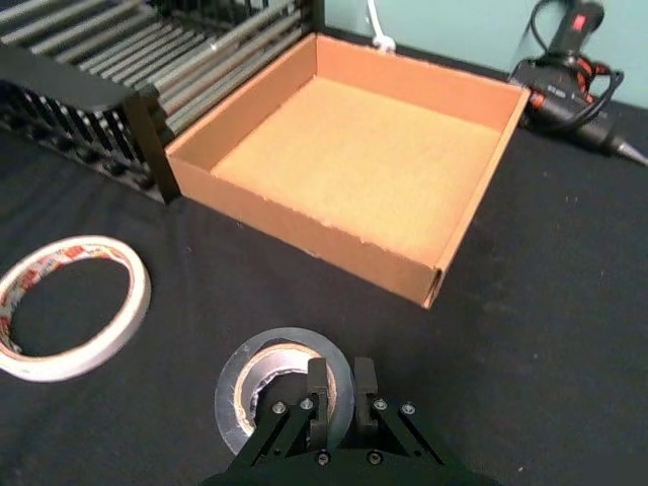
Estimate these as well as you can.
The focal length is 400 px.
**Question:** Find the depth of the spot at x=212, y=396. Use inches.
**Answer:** 8.1

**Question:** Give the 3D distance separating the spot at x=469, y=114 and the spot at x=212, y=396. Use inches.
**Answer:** 11.9

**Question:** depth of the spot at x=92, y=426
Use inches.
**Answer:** 7.8

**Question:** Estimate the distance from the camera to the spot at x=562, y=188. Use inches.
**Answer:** 11.7

